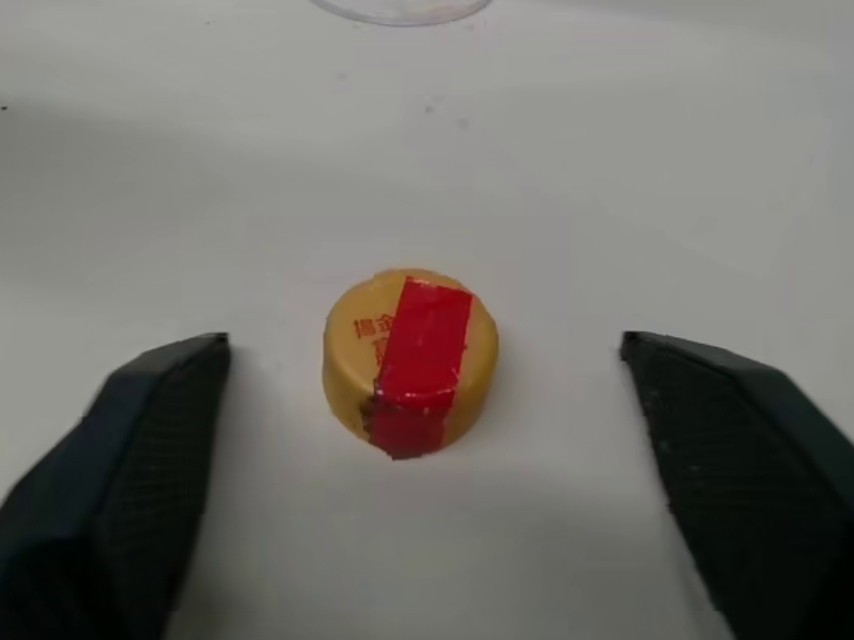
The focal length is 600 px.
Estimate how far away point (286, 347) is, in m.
0.110
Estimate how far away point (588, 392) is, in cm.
10.4
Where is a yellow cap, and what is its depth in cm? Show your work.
Position in the image: (409, 339)
Edges: (377, 446), (434, 274)
Apparent size = √((434 - 377)² + (446 - 274)²) = 181 px
True size ≈ 2.9 cm
Depth = focal length · true size / apparent size = 600 · 2.9 / 181 = 9.6 cm
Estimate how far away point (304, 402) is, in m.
0.104
